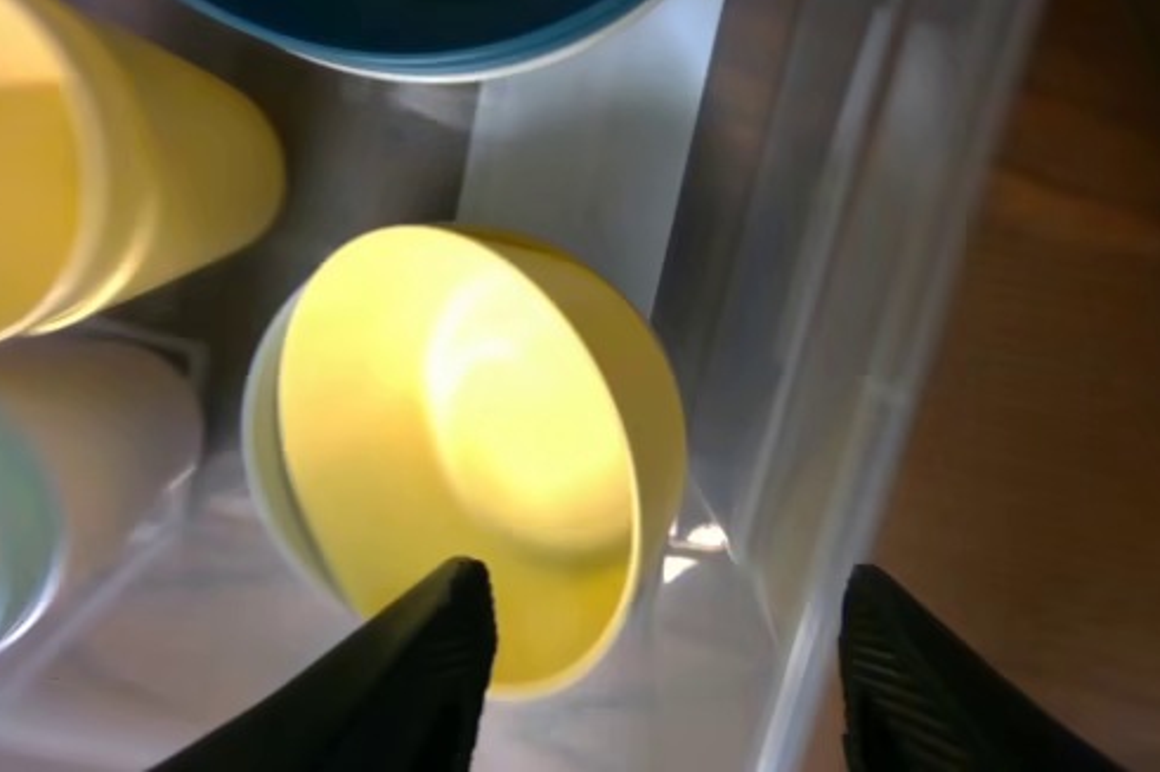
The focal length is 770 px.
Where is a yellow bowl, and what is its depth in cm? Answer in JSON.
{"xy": [483, 416], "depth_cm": 24.2}
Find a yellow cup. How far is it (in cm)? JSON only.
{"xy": [100, 173], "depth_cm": 15.2}
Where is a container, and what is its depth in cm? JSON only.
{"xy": [882, 8], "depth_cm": 25.5}
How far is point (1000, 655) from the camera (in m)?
0.299
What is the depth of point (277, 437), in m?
0.219
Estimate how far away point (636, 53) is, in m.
0.252
